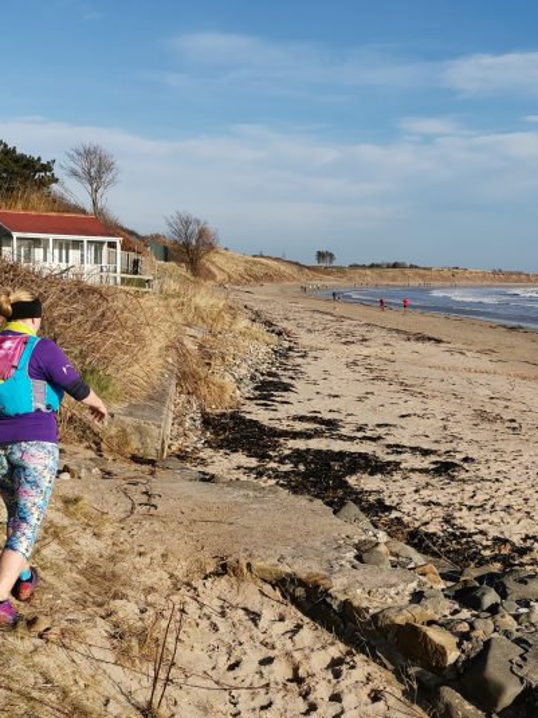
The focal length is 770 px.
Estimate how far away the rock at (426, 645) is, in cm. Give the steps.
Opposite edges: (394, 630), (457, 660)
Real span ≈ 37.2 cm
Span in the image = √((457 − 394)² + (660 − 630)²) = 70 px
Distance from the camera = focal length × real span ÷ span in the image = 770 × 37.2 ÷ 70 = 409.2 cm
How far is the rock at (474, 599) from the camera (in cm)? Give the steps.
Opposite edges: (453, 596), (501, 599)
Real span ≈ 29.1 cm
Span in the image = √((501 − 453)² + (599 − 596)²) = 48 px
Distance from the camera = focal length × real span ÷ span in the image = 770 × 29.1 ÷ 48 = 466.8 cm
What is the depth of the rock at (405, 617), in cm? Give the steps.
Opposite edges: (373, 618), (435, 613)
Real span ≈ 34.8 cm
Span in the image = √((435 − 373)² + (618 − 613)²) = 62 px
Distance from the camera = focal length × real span ÷ span in the image = 770 × 34.8 ÷ 62 = 432.2 cm
